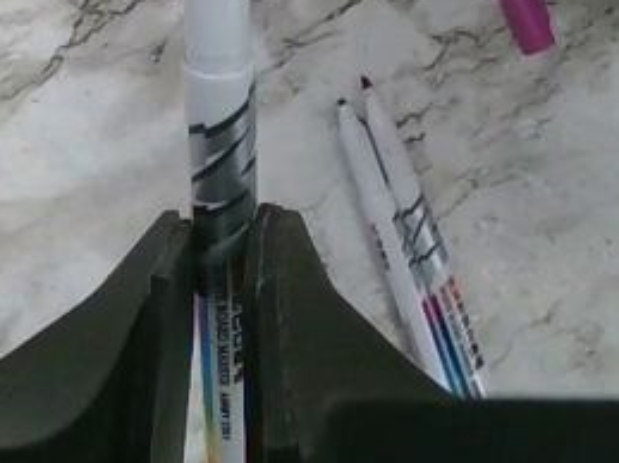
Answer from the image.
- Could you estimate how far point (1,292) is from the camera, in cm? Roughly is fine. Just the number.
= 27
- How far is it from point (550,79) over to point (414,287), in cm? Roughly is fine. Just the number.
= 8
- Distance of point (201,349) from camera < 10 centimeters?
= no
